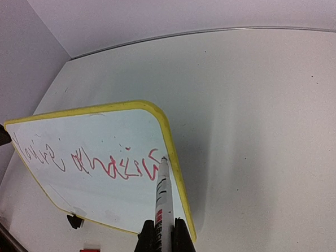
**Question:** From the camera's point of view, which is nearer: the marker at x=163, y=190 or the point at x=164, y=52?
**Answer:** marker at x=163, y=190

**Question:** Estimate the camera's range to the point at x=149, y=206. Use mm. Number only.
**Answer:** 208

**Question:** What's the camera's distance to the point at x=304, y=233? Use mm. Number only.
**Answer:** 203

